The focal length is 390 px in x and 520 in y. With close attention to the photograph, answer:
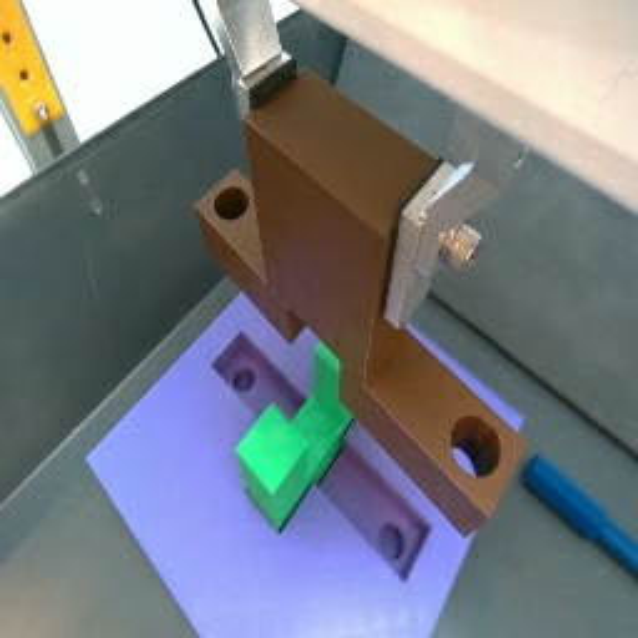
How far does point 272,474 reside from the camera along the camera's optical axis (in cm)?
21.6

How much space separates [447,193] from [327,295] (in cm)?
5.7

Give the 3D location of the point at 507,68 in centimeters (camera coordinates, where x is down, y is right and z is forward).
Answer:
(-3.2, 3.3, 6.5)

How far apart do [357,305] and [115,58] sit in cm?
31.1

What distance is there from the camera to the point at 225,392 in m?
0.299

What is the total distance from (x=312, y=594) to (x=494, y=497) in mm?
139

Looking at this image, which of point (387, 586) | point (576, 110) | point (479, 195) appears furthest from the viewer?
point (387, 586)

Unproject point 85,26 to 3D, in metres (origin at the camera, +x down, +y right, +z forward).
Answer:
(-0.173, -0.178, 0.303)

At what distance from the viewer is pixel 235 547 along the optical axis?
0.249 meters

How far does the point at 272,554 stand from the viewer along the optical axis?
9.76 inches

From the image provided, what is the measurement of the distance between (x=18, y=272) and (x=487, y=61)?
0.319 metres

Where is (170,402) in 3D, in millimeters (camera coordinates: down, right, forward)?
(48, -107, 294)

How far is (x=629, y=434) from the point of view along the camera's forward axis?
0.335 meters

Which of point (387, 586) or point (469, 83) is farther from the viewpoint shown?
point (387, 586)

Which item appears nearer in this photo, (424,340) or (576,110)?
(576,110)

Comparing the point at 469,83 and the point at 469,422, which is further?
the point at 469,422

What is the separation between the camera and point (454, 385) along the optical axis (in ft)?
0.539

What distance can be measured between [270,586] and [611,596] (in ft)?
0.845

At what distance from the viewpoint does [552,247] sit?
0.355 metres

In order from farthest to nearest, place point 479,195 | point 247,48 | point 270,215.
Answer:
point 270,215, point 247,48, point 479,195

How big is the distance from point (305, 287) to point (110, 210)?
0.758 ft

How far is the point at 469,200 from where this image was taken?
102 millimetres

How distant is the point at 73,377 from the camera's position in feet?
1.067
